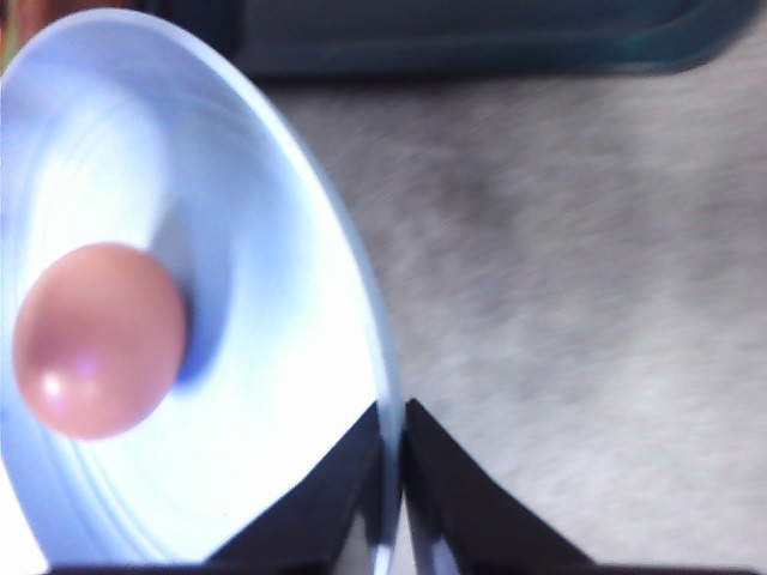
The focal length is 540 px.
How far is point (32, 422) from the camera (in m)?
0.198
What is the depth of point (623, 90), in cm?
15.8
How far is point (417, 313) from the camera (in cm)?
20.3
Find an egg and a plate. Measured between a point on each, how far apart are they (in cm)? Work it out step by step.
Egg: at (100, 339), depth: about 14.8 cm
Plate: at (299, 216), depth: about 13.4 cm
Gap in the image plane: about 6.4 cm
Depth gap = 14.8 - 13.4 = 1.4 cm
Total distance = sqrt(gap in the image plane^2 + depth gap^2) = sqrt(6.4^2 + 1.4^2) = 6.6 cm
